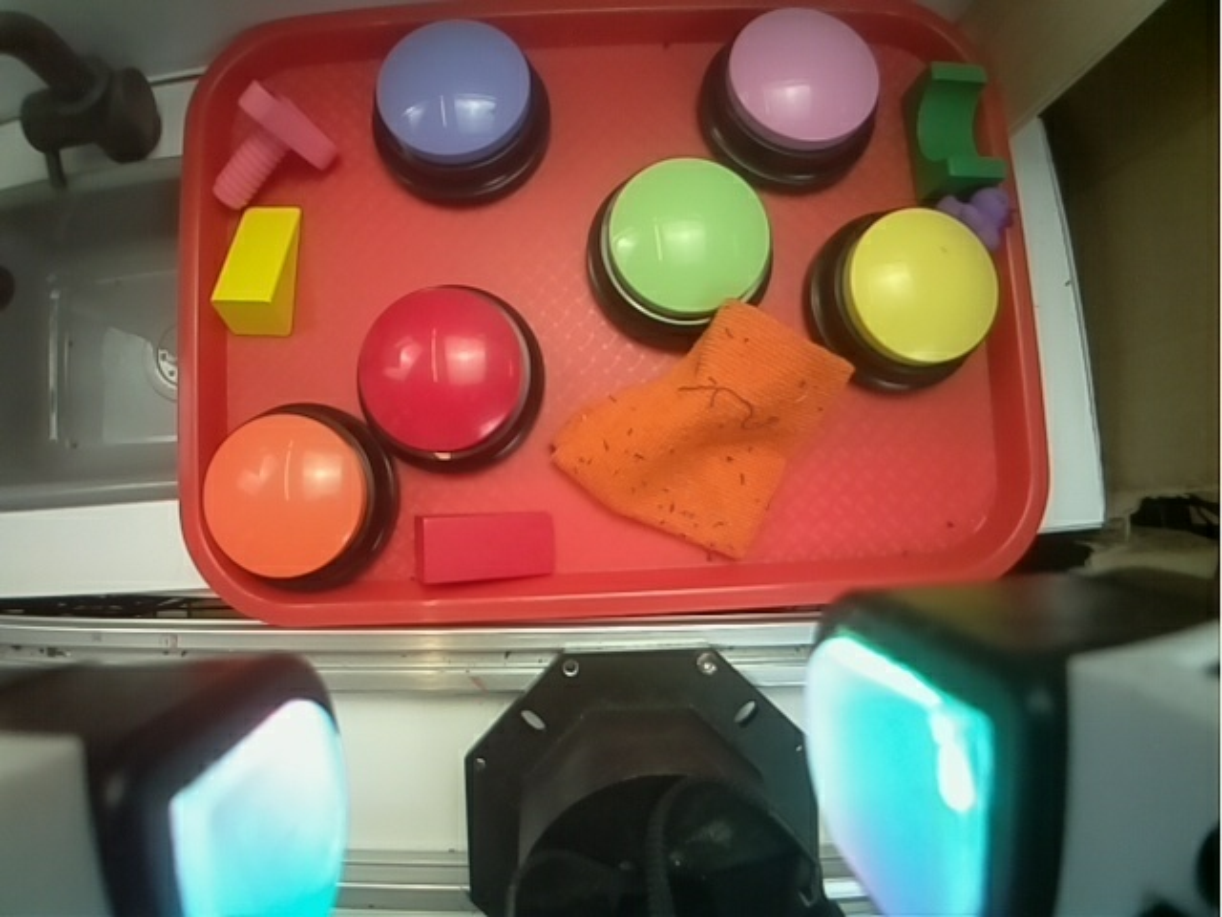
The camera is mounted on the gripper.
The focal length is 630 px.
gripper opening for the red wedge block = 31 millimeters
spatial distance the red wedge block at (x=487, y=547) to the orange rag at (x=707, y=428) = 112 millimeters
the red wedge block length = 62 millimeters
true distance the glossy orange button at (x=287, y=495) to the red tray at (x=993, y=507) = 329 millimeters
